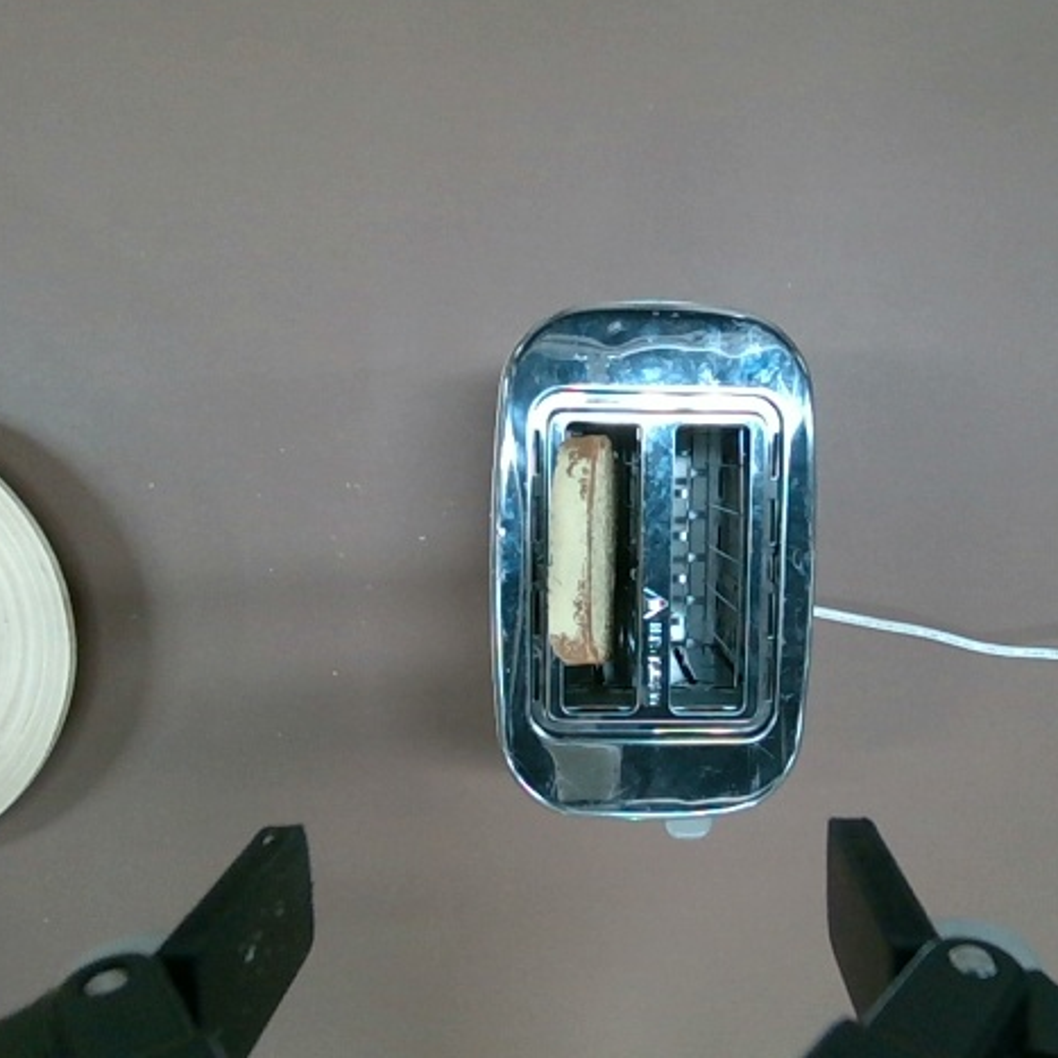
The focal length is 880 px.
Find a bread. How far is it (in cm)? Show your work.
Position in the image: (578, 551)
Edges: (581, 436), (581, 664)
Span in pixels = 664 - 436 = 228 px
Actual span ~ 10.0 cm
Distance from the camera = focal length * actual span / span in pixels = 880 * 10.0 / 228 = 38.6 cm
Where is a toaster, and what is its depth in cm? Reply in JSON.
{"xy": [658, 560], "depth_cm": 41.5}
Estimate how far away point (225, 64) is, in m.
0.56
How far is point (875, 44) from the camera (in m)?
0.58
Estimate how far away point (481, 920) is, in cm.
60.8
